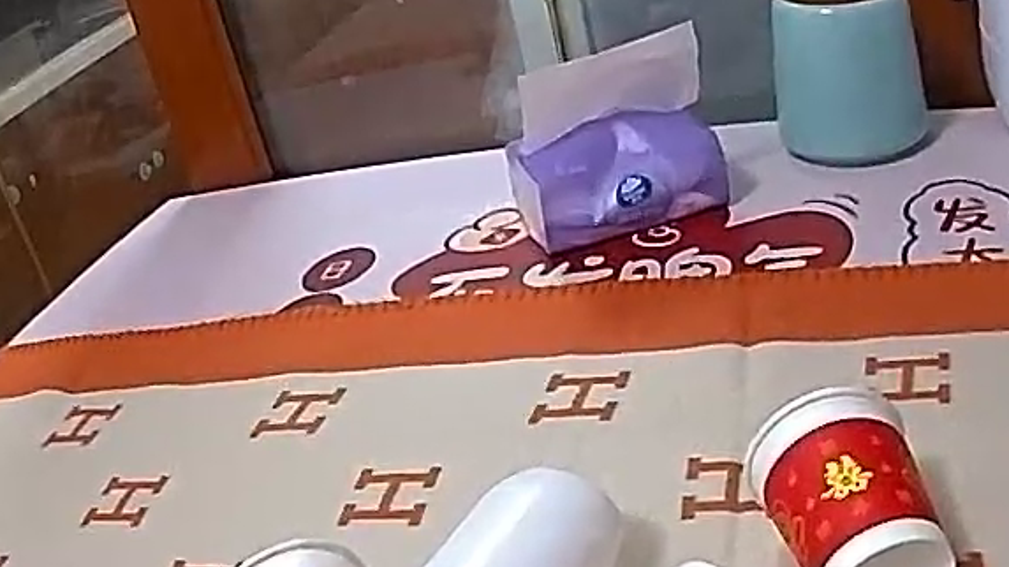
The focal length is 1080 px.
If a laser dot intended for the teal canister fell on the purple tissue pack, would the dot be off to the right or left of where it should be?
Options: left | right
left
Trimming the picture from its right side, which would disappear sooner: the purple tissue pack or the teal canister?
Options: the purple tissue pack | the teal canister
the teal canister
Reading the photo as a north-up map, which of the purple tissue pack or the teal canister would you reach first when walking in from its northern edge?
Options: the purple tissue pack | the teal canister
the teal canister
